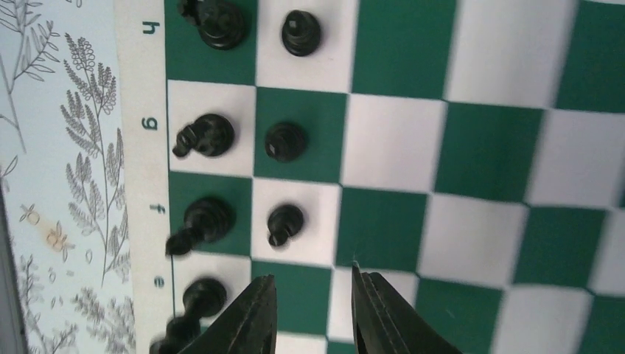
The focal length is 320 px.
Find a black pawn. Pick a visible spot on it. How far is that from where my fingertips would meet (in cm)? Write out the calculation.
Where the fingertips would meet: at (320, 292), depth ≈ 9.5 cm
Black pawn: at (285, 138), depth ≈ 11.8 cm
Forward = object depth − fingertip depth = 11.8 − 9.5 = 2.3 cm
Right of the fingertips ≈ -1.2 cm
Down from the fingertips ≈ -4.9 cm
Total distance = √(forward² + right² + down²) = √(2.3² + (-1.2)² + (-4.9)²) = 5.5 cm
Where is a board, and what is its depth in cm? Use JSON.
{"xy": [452, 97], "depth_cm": 12.1}
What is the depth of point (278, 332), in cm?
14.9
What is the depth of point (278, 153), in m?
0.12
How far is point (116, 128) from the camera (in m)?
0.14
